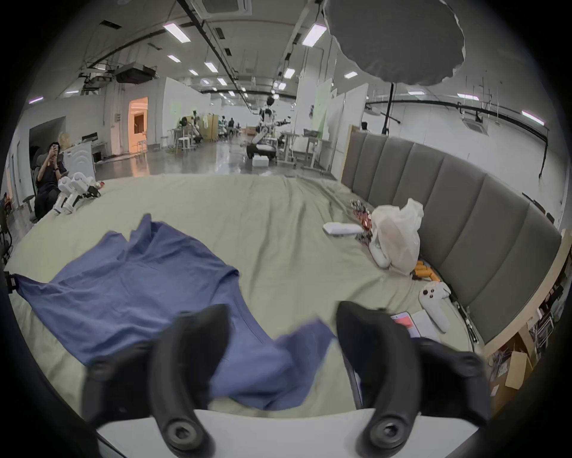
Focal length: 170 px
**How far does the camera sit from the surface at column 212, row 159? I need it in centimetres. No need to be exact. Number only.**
361

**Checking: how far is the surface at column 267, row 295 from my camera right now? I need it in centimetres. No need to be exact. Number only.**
30

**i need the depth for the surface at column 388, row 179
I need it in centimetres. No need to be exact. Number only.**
63

